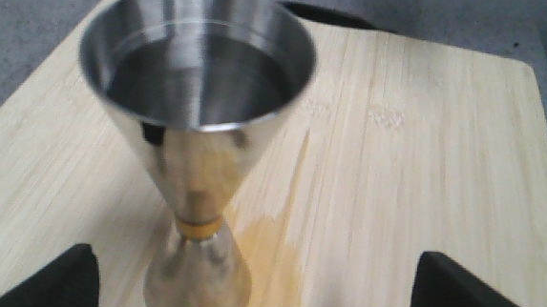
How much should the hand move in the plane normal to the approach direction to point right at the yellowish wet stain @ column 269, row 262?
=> right 0.5 cm / down 4.0 cm
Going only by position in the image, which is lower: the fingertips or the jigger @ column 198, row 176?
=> the fingertips
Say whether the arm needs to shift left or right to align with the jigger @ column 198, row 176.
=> left
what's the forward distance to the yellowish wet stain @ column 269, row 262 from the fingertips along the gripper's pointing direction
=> 6.6 cm
